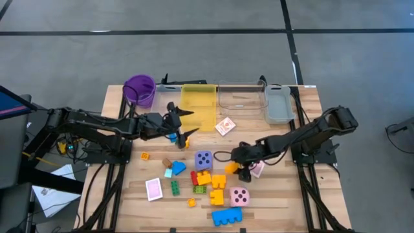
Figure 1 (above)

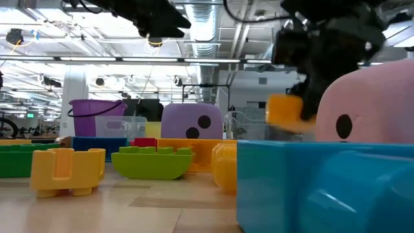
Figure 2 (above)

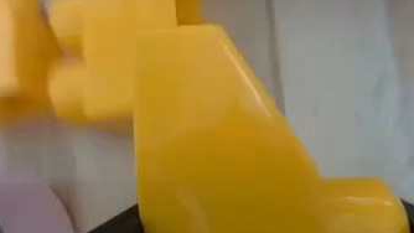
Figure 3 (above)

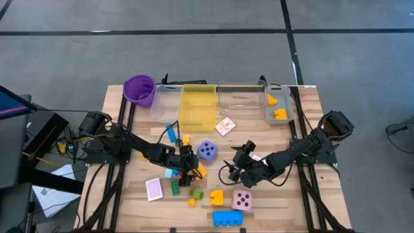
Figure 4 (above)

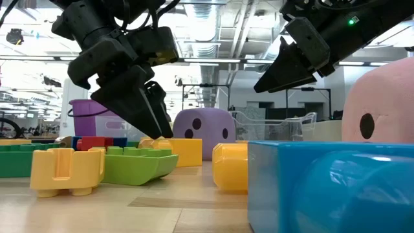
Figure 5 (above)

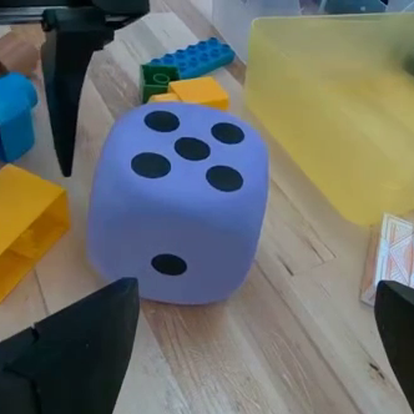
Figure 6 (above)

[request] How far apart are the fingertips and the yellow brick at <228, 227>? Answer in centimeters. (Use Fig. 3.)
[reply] Something like 3.0 cm.
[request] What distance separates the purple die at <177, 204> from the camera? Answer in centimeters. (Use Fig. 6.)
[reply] It's roughly 16.7 cm from the lens.
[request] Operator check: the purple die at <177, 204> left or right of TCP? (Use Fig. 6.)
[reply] Left!
